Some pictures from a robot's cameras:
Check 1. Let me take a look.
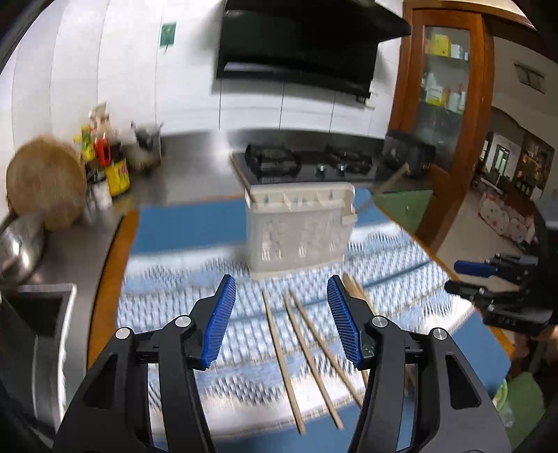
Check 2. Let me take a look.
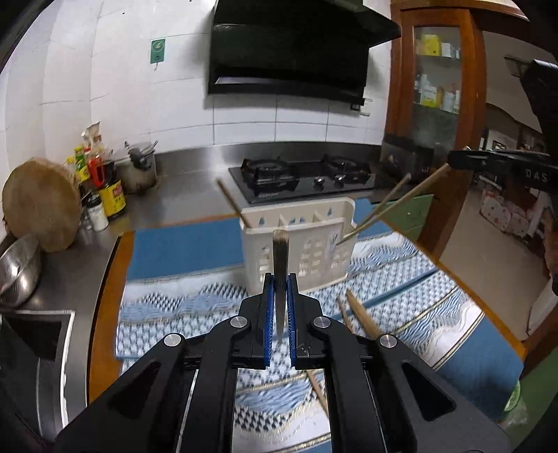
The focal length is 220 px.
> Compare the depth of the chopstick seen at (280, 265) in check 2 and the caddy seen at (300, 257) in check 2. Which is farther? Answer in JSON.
{"estimate": "caddy"}
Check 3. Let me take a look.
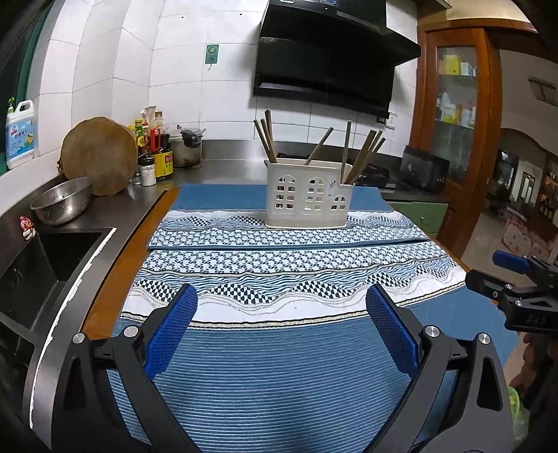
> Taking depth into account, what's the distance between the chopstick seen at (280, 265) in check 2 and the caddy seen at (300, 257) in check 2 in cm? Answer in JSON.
{"estimate_cm": 21.6}
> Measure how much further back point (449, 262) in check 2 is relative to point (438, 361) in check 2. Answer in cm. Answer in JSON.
{"estimate_cm": 108.8}
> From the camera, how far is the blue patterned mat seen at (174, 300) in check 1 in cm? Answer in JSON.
{"estimate_cm": 30.8}
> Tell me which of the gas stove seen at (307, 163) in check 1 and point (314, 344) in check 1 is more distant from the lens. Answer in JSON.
{"estimate": "gas stove seen at (307, 163) in check 1"}
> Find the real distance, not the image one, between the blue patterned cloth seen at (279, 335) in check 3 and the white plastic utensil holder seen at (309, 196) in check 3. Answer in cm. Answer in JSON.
{"estimate_cm": 29.3}
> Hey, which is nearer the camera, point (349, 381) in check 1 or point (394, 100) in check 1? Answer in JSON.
{"estimate": "point (349, 381) in check 1"}
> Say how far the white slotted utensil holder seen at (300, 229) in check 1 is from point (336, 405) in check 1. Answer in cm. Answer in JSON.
{"estimate_cm": 26.6}
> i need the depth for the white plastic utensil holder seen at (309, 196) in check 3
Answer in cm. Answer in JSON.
{"estimate_cm": 45.2}
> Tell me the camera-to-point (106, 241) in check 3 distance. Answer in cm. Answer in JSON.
{"estimate_cm": 38.4}
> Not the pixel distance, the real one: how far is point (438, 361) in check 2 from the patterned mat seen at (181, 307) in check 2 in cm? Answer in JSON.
{"estimate_cm": 44.4}
